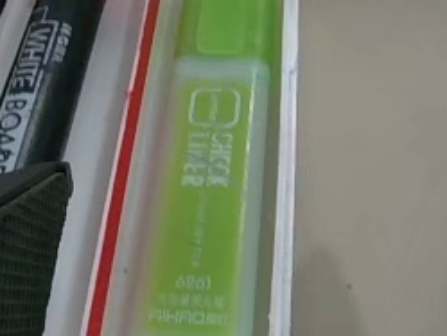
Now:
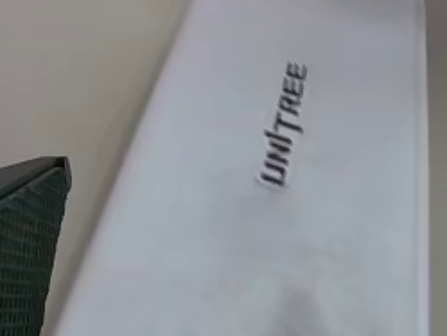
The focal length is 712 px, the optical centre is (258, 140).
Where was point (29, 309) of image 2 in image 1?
on the gripper
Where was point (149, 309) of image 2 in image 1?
out of view
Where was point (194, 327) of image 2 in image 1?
out of view
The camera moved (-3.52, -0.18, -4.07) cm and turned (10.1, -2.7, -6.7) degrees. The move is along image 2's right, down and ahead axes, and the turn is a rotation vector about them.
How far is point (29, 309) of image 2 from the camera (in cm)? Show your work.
Same point in image 1: it moves with the camera, so can't triangulate
Estimated depth ~ 8.4 cm
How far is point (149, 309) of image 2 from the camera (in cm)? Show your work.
Same point in image 1: out of view, so can't triangulate
Estimated depth ~ 16.5 cm
